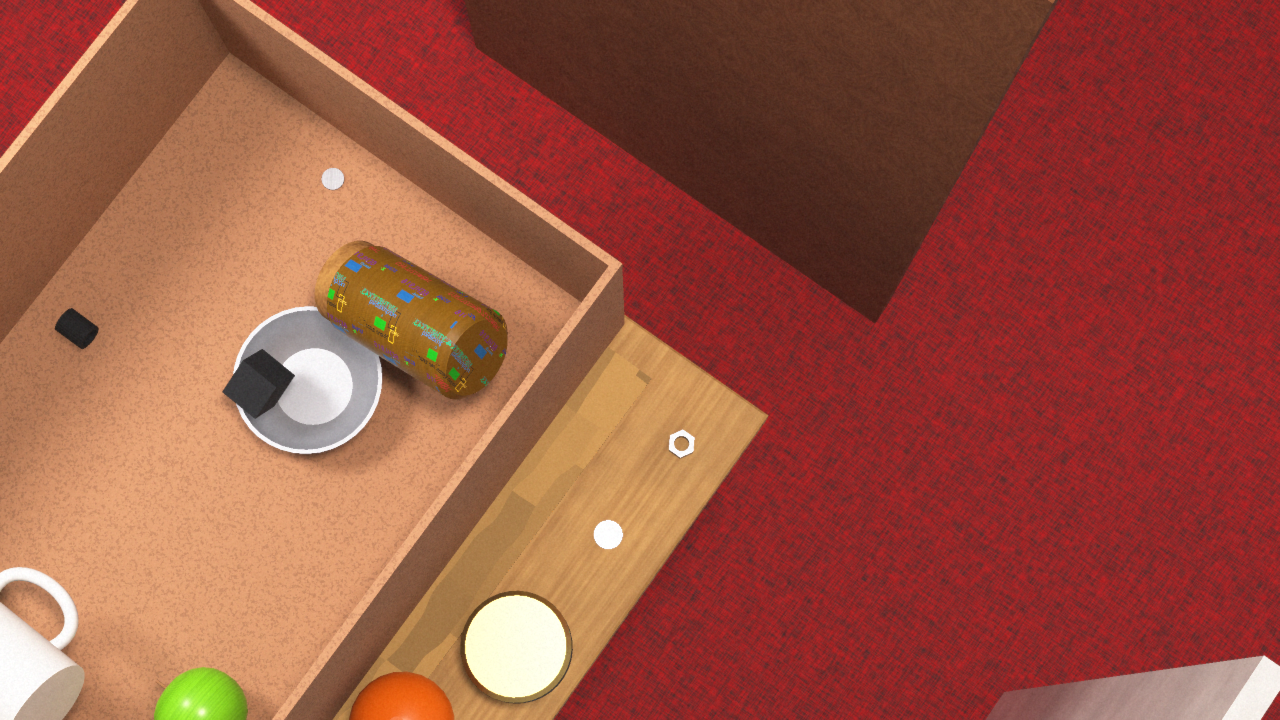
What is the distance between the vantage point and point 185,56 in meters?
1.68

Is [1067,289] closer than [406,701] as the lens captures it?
No

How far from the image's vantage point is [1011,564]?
240.0cm

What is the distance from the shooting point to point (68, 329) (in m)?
1.70

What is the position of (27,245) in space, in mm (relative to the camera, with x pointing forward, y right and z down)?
(1642, -466, -87)

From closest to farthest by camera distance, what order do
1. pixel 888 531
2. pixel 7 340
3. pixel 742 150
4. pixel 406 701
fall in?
1. pixel 406 701
2. pixel 7 340
3. pixel 742 150
4. pixel 888 531

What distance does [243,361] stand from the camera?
1.64 metres

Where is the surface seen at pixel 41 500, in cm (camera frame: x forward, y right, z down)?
(169.6, -47.1, 11.1)

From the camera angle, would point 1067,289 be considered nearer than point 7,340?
No

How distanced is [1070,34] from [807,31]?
86.6 cm

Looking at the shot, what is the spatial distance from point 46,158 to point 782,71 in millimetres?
635

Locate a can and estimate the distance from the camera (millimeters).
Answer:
(516,647), 1642 millimeters

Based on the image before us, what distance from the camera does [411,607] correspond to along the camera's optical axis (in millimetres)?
1663

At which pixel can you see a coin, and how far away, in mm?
(332,179), 1739 mm

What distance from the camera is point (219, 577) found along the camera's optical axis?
5.529 ft

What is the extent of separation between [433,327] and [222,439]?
0.794ft

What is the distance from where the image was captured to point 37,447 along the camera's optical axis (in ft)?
5.59

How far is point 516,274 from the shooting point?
172.7cm

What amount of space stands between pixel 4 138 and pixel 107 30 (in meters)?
1.01
